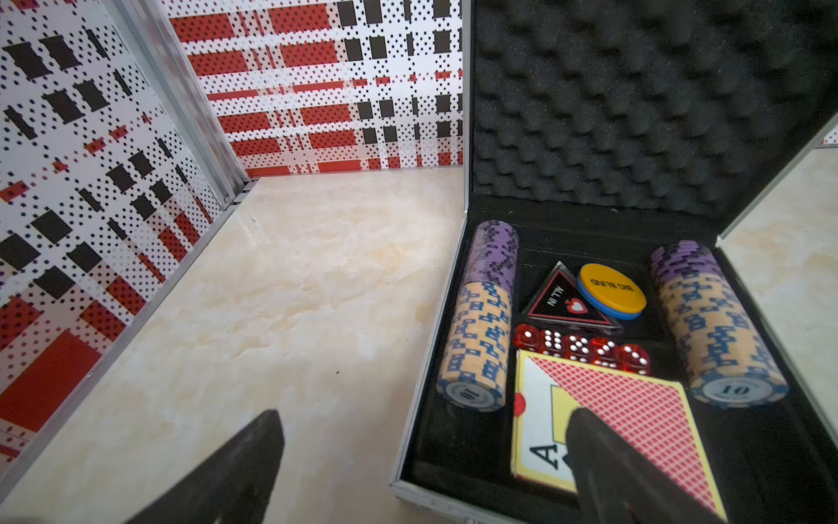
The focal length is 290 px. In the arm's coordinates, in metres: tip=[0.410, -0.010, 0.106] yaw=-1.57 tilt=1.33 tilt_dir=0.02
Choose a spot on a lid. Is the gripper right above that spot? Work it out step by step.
Lid: at (656, 106)
Going straight down, the gripper lands at: (431, 491)
Gap right in the image ≈ 0.159 m
Gap up in the image ≈ 0.166 m
Image right, in the arm's axes = (cos(yaw), sin(yaw)) = (cos(-1.57), sin(-1.57)) = (0.001, -1.000)
Image up, in the arm's axes = (-sin(yaw), cos(yaw)) = (1.000, 0.001)
Move = gap right × image right + gap up × image up = 0.159 × (0.001, -1.000) + 0.166 × (1.000, 0.001) = (0.166, -0.159) m
Target = tip + move = (0.410, -0.010) + (0.166, -0.159) = (0.576, -0.169) m
Length of the move = √(0.166² + (-0.159)²) = 0.230 m
Lined up (within 0.02 m)? 0.230 ≥ 0.02, so no
